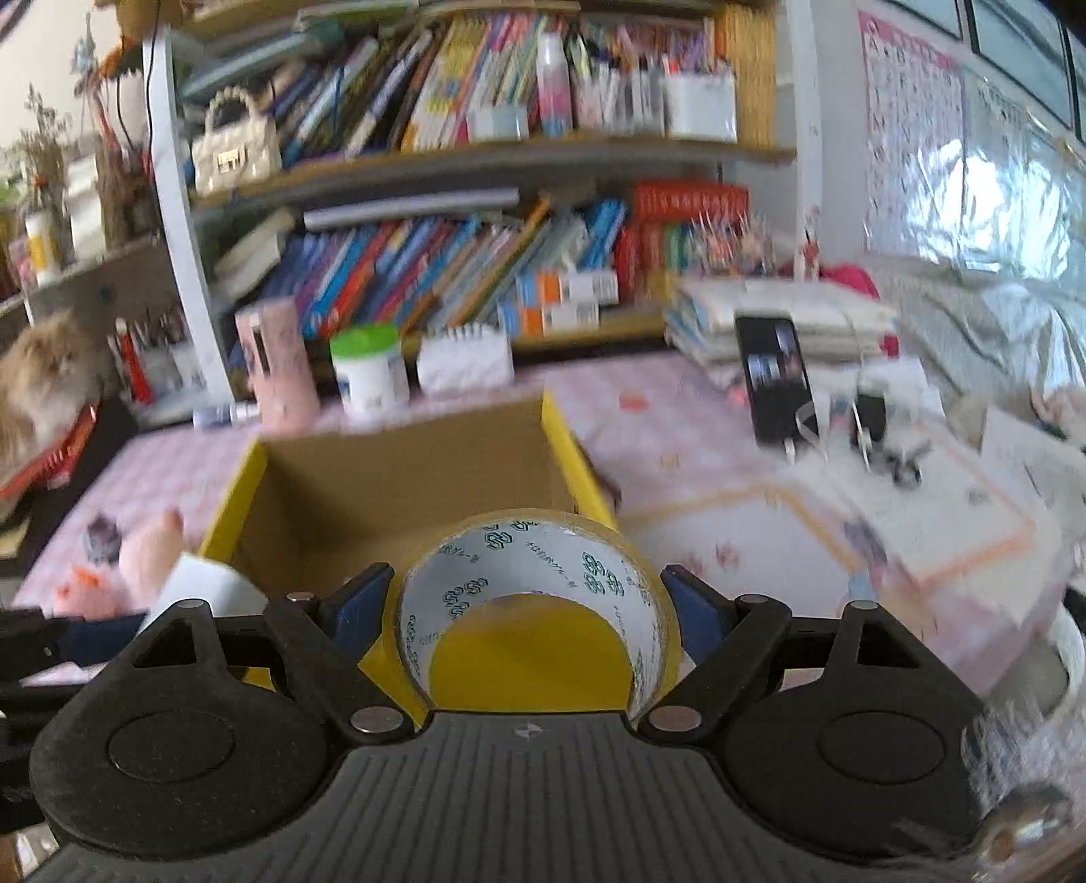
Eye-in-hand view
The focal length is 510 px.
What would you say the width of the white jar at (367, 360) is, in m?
0.088 metres
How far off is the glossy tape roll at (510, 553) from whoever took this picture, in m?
0.145 metres
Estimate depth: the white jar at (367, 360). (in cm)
58.9 centimetres
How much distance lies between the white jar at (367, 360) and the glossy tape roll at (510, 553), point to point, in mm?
501 millimetres
